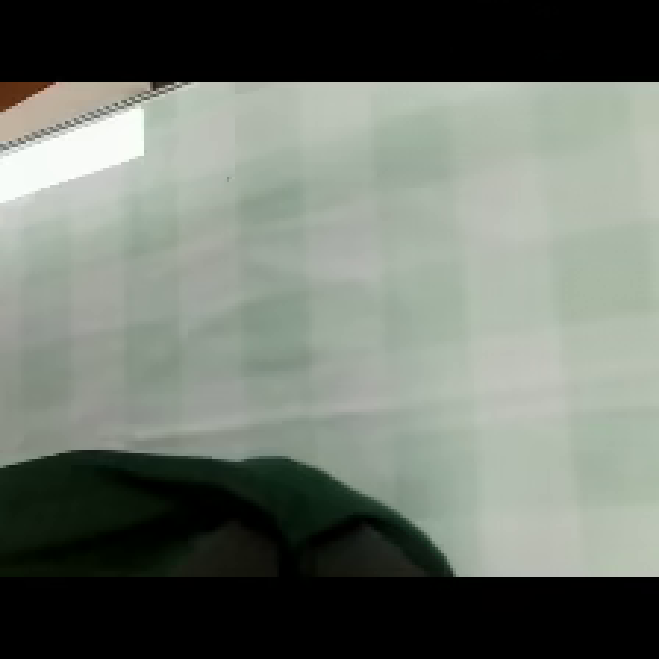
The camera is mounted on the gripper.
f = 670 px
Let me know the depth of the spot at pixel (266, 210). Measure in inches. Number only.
15.1
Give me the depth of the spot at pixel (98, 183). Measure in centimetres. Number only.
43.5
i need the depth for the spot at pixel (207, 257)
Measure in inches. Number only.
15.5
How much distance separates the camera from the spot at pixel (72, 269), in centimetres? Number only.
43.3
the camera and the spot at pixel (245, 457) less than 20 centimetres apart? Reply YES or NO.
NO
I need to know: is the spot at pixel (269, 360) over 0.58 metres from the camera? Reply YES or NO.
NO
